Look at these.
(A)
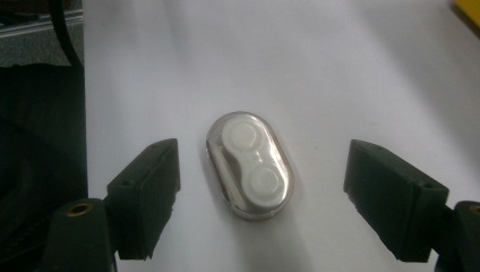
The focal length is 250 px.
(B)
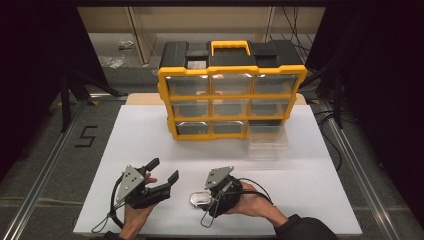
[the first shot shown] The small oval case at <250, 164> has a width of 4.0 cm.
